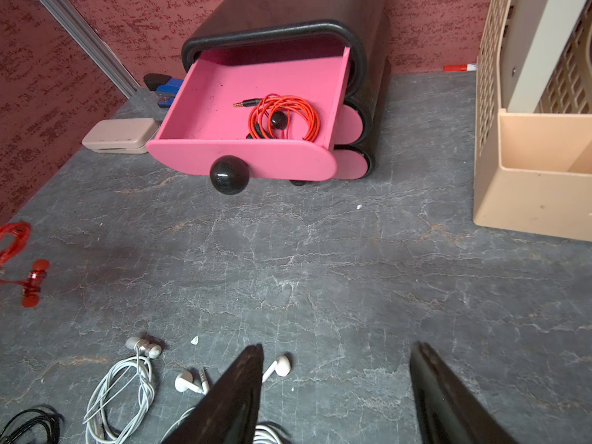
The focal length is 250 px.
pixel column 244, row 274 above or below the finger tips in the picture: above
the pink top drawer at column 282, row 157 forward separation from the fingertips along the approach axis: 128 millimeters
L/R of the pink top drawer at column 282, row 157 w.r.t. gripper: left
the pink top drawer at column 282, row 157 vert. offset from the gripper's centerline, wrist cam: 40 millimeters up
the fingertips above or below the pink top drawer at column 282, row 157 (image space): below
